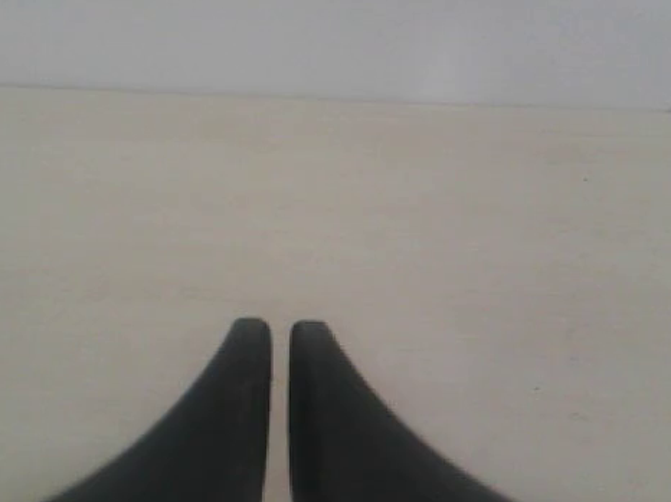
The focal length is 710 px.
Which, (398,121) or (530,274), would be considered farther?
(398,121)

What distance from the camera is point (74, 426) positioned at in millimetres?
333

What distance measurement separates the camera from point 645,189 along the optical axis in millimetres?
554

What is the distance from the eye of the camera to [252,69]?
604mm

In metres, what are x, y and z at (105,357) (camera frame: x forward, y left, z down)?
(0.367, 0.120, 0.055)

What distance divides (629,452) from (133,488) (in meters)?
0.33

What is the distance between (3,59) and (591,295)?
498 millimetres

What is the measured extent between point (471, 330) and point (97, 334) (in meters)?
0.21

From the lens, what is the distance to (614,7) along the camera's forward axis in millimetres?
587

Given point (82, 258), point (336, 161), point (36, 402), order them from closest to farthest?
point (36, 402)
point (82, 258)
point (336, 161)

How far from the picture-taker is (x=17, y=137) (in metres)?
0.55

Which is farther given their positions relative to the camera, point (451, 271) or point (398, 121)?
point (398, 121)

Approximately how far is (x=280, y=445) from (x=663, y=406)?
0.32 m

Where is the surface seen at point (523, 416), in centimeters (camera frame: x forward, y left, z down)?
(36.2, -9.1, 8.1)

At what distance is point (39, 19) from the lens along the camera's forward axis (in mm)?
565

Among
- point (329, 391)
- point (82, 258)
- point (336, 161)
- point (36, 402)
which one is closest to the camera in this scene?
point (329, 391)

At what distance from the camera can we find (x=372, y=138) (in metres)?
0.59

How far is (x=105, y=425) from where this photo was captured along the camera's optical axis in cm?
33.5

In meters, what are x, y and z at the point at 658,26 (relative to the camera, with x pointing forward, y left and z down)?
(0.601, -0.267, -0.187)

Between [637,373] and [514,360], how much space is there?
63 millimetres

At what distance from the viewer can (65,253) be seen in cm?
43.2

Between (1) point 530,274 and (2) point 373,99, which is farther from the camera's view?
(2) point 373,99

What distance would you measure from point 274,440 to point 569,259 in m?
0.39
